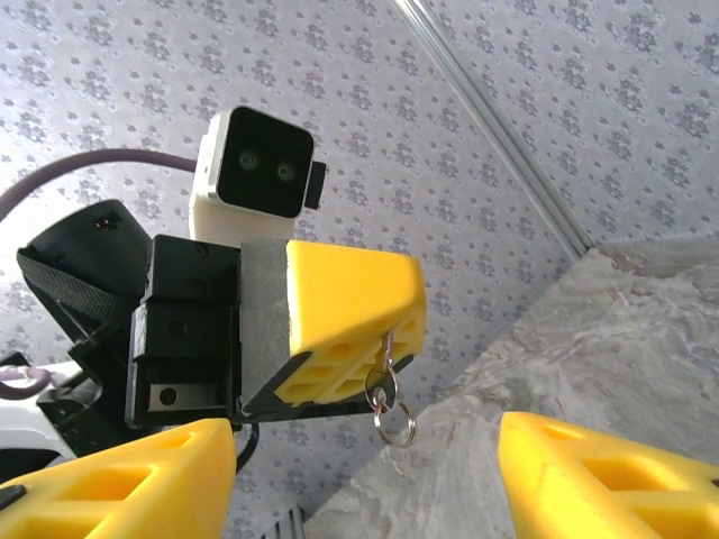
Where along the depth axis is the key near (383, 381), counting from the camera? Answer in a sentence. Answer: From where the picture was taken, the key near (383, 381) is about 0.132 meters away.
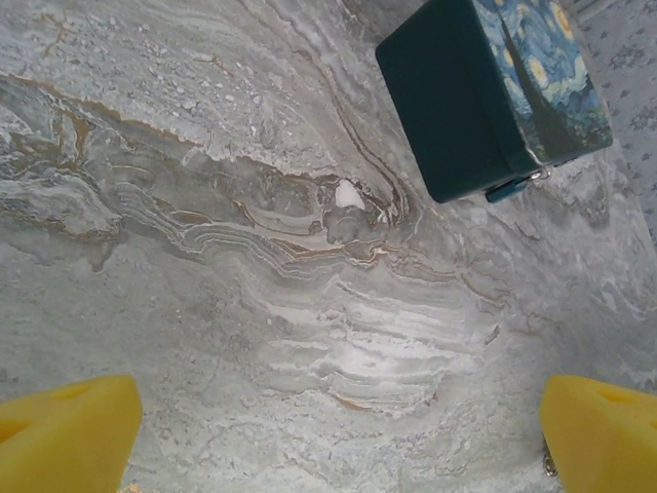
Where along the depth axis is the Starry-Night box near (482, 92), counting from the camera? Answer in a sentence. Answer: From where the picture was taken, the Starry-Night box near (482, 92) is about 0.235 meters away.
